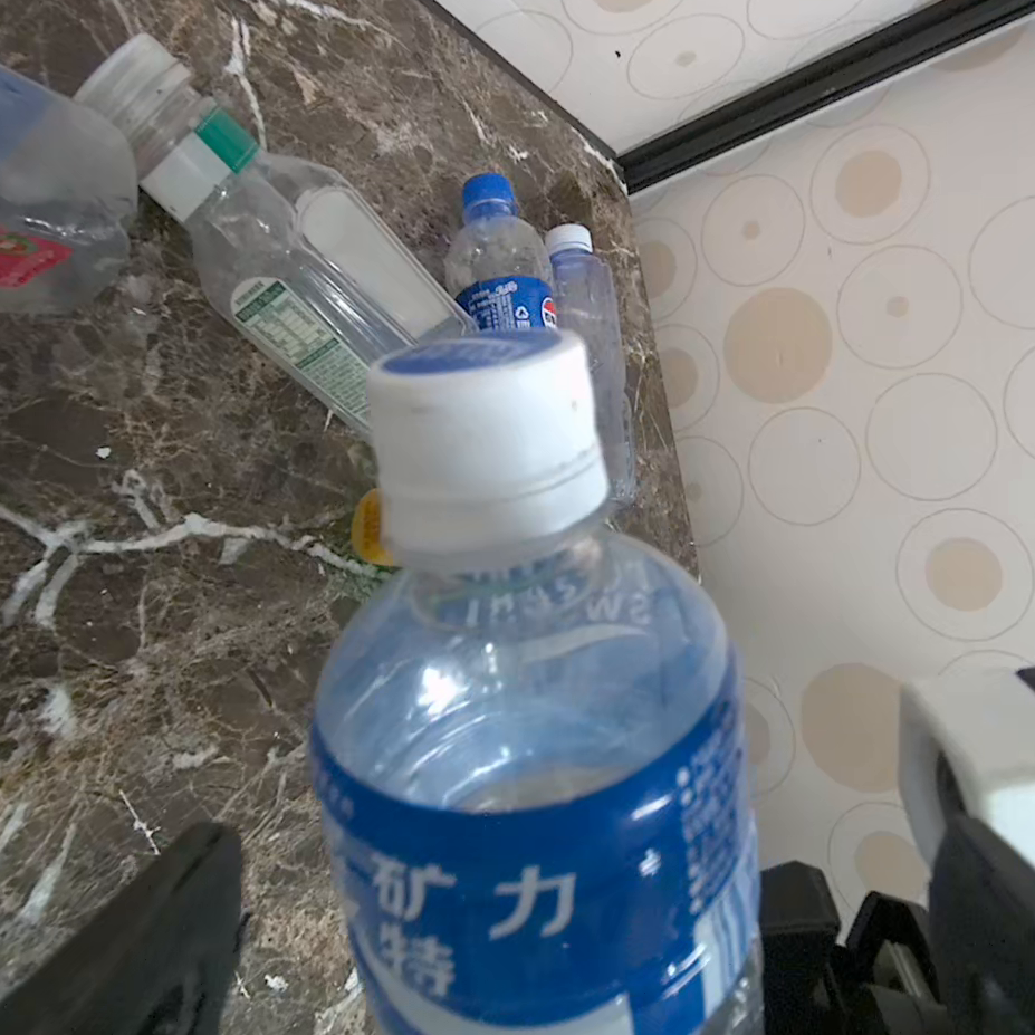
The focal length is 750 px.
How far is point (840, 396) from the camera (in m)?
0.69
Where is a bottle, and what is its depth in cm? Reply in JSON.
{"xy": [526, 810], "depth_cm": 8.6}
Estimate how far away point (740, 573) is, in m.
0.73
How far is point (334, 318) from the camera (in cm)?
28.7
